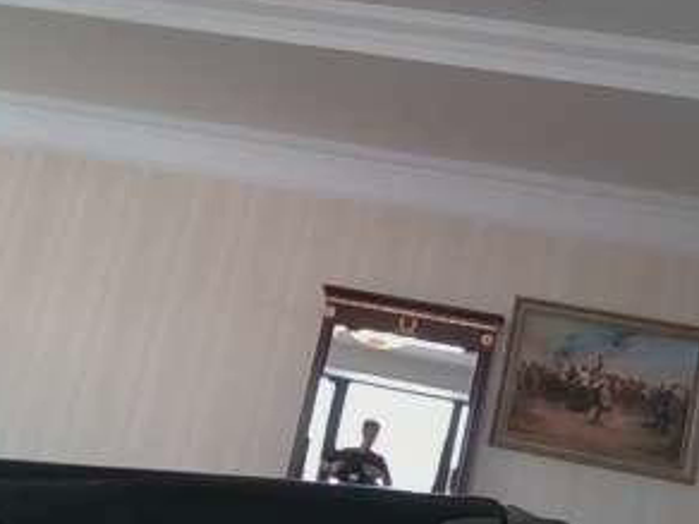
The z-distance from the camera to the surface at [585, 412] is 3.51 m.
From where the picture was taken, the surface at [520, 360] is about 3.61 m away.
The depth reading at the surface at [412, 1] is 2.89 m.
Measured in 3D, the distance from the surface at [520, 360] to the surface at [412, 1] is 1.46 m.
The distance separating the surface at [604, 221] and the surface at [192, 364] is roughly 1.78 m.
